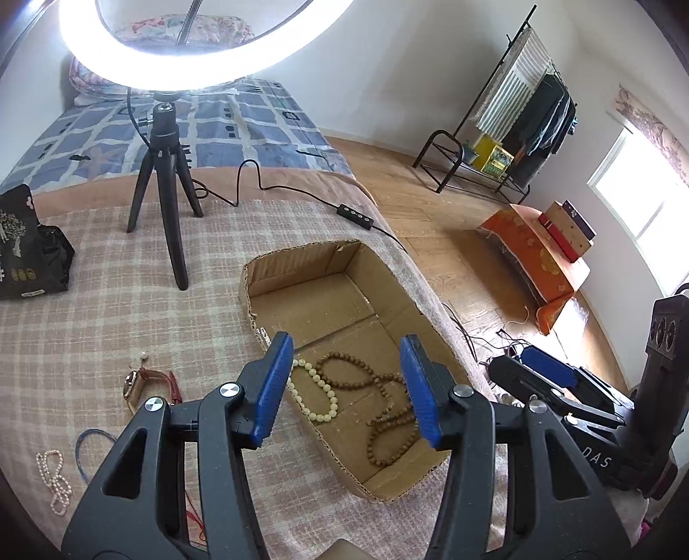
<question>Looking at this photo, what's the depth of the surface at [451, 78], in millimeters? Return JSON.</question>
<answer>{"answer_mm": 1486}</answer>
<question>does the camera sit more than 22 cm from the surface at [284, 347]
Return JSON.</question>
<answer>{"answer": false}</answer>
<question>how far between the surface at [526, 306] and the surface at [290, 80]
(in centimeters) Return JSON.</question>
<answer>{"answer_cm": 186.6}</answer>
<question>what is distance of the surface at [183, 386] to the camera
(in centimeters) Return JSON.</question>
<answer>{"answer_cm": 20.4}</answer>
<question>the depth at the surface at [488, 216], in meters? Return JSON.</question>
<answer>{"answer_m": 1.884}</answer>
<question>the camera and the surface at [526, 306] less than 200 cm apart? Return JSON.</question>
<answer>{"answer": true}</answer>
